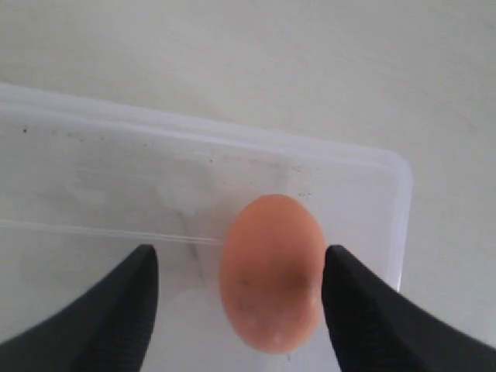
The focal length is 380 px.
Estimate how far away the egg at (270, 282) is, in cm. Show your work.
Actual size ≈ 5.6 cm
Edge pixels: (266, 352), (277, 194)
Size in pixels = sqrt((277 - 266)^2 + (352 - 194)^2) = 158 px
Depth = focal length * actual size / size in pixels = 380 * 5.6 / 158 = 13.5 cm
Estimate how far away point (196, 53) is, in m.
0.168
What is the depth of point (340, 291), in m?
0.106
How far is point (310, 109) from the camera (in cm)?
18.1
